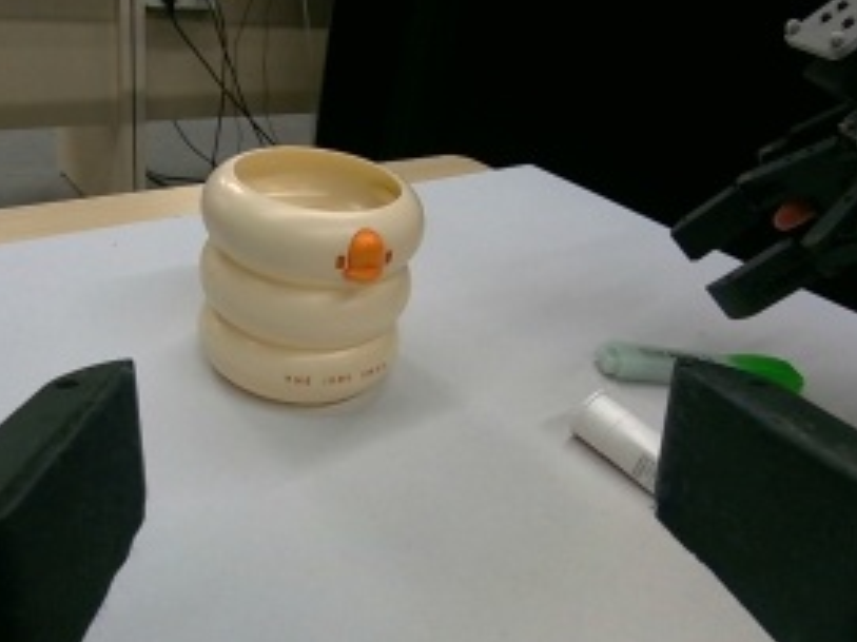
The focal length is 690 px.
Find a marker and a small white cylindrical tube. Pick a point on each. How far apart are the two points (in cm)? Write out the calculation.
Marker: at (630, 362), depth ≈ 38.5 cm
Small white cylindrical tube: at (615, 434), depth ≈ 31.6 cm
Difference in the image plane ≈ 4.9 cm
Depth difference = 38.5 - 31.6 = 6.9 cm
Total distance = √(difference in the image plane² + depth difference²) = √(4.9² + 6.9²) = 8.5 cm
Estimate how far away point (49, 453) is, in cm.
7.2
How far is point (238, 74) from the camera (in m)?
1.876
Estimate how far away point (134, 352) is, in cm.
34.6
